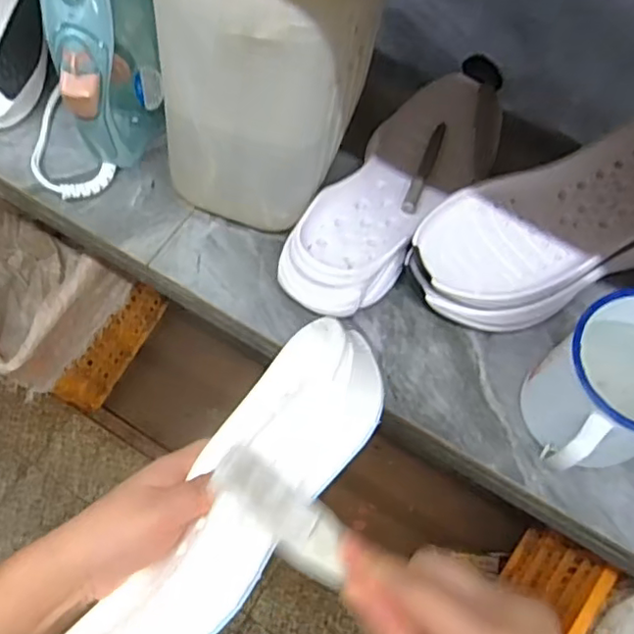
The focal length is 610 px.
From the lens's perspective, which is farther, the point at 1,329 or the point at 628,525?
the point at 1,329

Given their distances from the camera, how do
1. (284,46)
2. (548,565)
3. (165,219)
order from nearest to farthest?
1. (284,46)
2. (165,219)
3. (548,565)

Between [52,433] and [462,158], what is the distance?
46.46 inches

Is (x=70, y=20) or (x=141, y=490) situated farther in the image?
(x=70, y=20)

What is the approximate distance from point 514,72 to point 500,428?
386mm

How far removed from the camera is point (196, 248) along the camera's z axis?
557 millimetres

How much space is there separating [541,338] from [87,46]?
1.393ft

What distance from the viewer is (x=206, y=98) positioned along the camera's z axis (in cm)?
44.9

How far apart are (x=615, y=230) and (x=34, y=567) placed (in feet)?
1.639

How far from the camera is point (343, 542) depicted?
28.5cm

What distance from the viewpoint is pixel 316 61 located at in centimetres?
41.4

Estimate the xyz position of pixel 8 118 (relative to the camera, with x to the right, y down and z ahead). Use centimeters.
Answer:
(-29.5, -18.7, 58.3)

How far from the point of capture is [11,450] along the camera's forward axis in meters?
1.350

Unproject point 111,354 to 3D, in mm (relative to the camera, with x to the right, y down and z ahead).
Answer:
(-451, 81, 1291)

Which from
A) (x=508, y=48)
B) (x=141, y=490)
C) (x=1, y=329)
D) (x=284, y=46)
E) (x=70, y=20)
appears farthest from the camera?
(x=1, y=329)

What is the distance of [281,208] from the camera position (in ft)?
1.758

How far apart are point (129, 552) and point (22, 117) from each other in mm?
468

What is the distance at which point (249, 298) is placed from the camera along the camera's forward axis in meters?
0.540

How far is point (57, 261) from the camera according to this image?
52.98 inches

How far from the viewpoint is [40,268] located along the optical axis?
1.367 metres

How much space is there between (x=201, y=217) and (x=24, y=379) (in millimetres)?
643

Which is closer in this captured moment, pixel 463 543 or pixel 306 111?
pixel 306 111

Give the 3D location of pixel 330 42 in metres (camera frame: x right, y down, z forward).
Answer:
(0.005, -0.166, 0.418)
